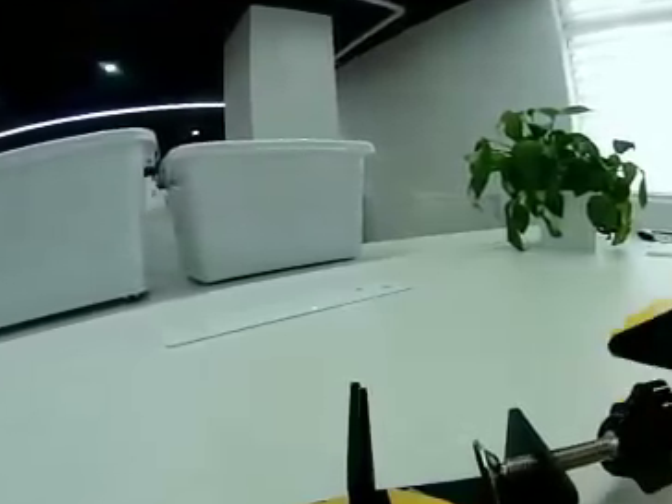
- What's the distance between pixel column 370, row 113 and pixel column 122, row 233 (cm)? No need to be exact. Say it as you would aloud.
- Three hundred seventy centimetres
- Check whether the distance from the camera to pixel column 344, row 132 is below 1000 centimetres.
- Yes
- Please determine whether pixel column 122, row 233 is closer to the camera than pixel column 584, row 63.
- Yes
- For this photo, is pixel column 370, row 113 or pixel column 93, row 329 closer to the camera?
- Pixel column 93, row 329
